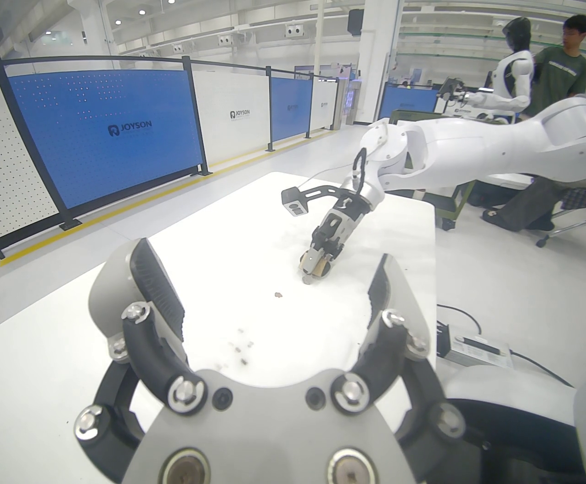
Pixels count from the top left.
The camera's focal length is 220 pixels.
Which of pixel <45, 230> and pixel <256, 280> is at the front, depth-wise?
Answer:
Pixel <256, 280>
Which is nearer to the camera, would you say: pixel <253, 135> or pixel <82, 242>?
Answer:
Pixel <82, 242>
Is pixel <237, 15> less than 2 meters out from the lens?
Answer:
No
What's the depth of pixel <286, 54> in this frame?
Answer:
About 4.63 meters
Give me the depth of pixel <95, 114>.
Answer:
About 1.47 meters
